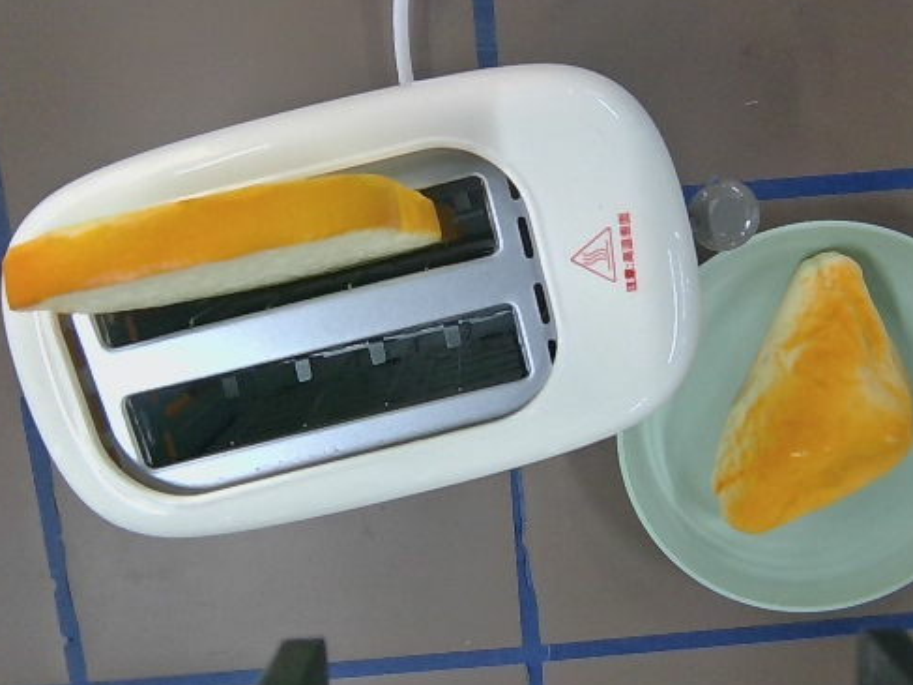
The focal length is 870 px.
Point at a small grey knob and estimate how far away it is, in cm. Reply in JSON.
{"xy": [728, 210], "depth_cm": 29.6}
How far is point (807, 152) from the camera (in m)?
0.429
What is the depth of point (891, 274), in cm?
42.8
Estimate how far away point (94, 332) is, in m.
0.277
